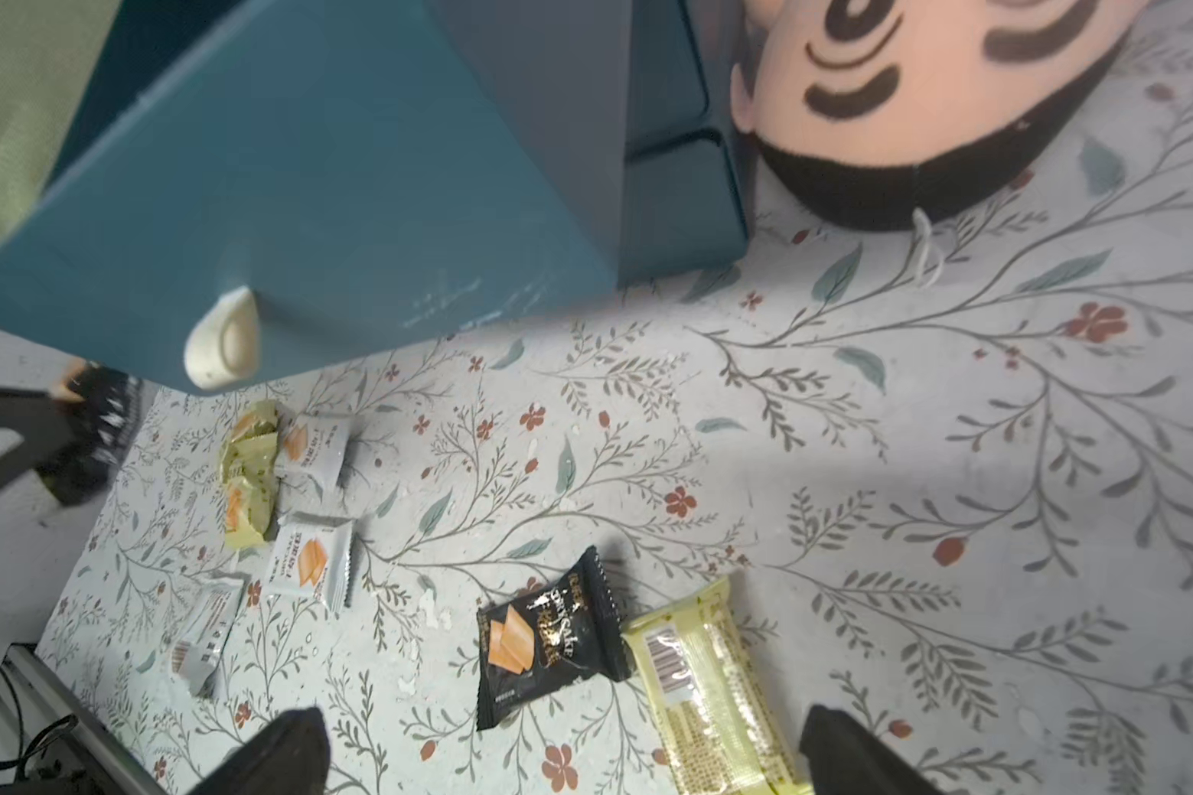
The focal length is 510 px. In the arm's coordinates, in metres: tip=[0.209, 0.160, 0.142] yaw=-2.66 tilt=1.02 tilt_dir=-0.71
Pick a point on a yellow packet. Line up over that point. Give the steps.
Yellow packet: pixel (730, 760)
Going straight down, the gripper lands at: (736, 731)
Offset right in the picture ~ -0.003 m
Offset up in the picture ~ -0.008 m
Picture right, in the arm's axes = (cos(yaw), sin(yaw)) = (cos(-2.66), sin(-2.66)) = (-0.886, -0.463)
Picture up, in the arm's axes = (-sin(yaw), cos(yaw)) = (0.463, -0.886)
Move = offset right * picture right + offset up * picture up = -0.003 * (-0.886, -0.463) + (-0.008) * (0.463, -0.886) = (-0.001, 0.008) m
New position = tip + move = (0.209, 0.160) + (-0.001, 0.008) = (0.208, 0.168) m
Length of the move = sqrt((-0.001)**2 + 0.008**2) = 0.008 m
Lined up to begin with (within 0.02 m)? 0.008 < 0.02, so yes
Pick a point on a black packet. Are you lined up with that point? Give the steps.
Black packet: pixel (566, 614)
Going straight down, the gripper lands at: (736, 731)
Offset right in the picture ~ -0.068 m
Offset up in the picture ~ 0.043 m
Picture right, in the arm's axes = (cos(yaw), sin(yaw)) = (cos(-2.66), sin(-2.66)) = (-0.886, -0.463)
Picture up, in the arm's axes = (-sin(yaw), cos(yaw)) = (0.463, -0.886)
Move = offset right * picture right + offset up * picture up = -0.068 * (-0.886, -0.463) + 0.043 * (0.463, -0.886) = (0.080, -0.007) m
New position = tip + move = (0.209, 0.160) + (0.080, -0.007) = (0.289, 0.153) m
Length of the move = sqrt(0.080**2 + (-0.007)**2) = 0.080 m
Lined up (within 0.02 m)? 0.080 >= 0.02, so no
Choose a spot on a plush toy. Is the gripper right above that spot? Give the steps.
Plush toy: pixel (908, 100)
Going straight down, the gripper lands at: (736, 731)
Offset right in the picture ~ 0.099 m
Offset up in the picture ~ 0.184 m
Picture right, in the arm's axes = (cos(yaw), sin(yaw)) = (cos(-2.66), sin(-2.66)) = (-0.886, -0.463)
Picture up, in the arm's axes = (-sin(yaw), cos(yaw)) = (0.463, -0.886)
Move = offset right * picture right + offset up * picture up = 0.099 * (-0.886, -0.463) + 0.184 * (0.463, -0.886) = (-0.003, -0.209) m
New position = tip + move = (0.209, 0.160) + (-0.003, -0.209) = (0.206, -0.049) m
Length of the move = sqrt((-0.003)**2 + (-0.209)**2) = 0.209 m
Lined up (within 0.02 m)? 0.209 >= 0.02, so no
